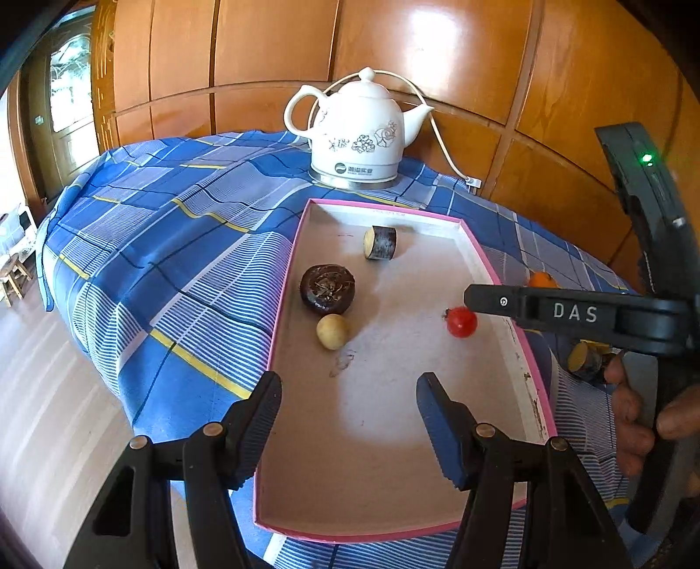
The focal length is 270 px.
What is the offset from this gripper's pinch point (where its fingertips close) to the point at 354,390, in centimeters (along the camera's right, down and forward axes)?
(0.5, 2.2, 4.2)

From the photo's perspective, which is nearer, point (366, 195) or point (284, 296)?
point (284, 296)

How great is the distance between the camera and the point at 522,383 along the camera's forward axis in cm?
17.3

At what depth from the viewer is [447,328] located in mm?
216

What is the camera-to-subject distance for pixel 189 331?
0.608 ft

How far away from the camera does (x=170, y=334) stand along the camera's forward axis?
181 millimetres

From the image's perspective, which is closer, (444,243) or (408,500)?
(408,500)

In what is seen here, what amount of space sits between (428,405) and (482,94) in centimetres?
55.9

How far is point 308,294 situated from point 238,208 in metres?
0.201

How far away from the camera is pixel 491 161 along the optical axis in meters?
0.436

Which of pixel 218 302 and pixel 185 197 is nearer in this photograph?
pixel 218 302

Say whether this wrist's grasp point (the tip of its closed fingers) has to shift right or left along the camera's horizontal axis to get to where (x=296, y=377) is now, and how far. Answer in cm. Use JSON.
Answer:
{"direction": "left", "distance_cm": 3.4}

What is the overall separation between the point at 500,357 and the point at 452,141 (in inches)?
18.07

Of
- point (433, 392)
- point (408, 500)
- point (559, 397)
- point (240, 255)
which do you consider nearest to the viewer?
point (433, 392)

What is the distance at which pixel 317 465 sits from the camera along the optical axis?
5.35 inches

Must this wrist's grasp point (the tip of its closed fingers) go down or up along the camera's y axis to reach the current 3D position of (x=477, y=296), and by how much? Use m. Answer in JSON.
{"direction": "up", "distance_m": 0.041}

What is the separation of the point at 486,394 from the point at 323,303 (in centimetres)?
14.3

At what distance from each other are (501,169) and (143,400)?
0.659m

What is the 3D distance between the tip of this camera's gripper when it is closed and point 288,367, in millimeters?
62

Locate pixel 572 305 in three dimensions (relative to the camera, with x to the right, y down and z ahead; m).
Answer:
(0.085, 0.000, 0.075)

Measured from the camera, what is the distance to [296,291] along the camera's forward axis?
0.705 feet

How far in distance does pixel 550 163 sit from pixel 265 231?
0.555m

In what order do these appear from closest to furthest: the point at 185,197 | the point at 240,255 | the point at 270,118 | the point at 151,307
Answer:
the point at 151,307 < the point at 240,255 < the point at 185,197 < the point at 270,118

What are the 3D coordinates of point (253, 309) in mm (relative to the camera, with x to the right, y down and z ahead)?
(-74, 4, 201)

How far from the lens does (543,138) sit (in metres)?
0.346

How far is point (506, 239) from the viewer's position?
36.2cm

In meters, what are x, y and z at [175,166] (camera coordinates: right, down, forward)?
(-0.370, -0.297, 0.434)
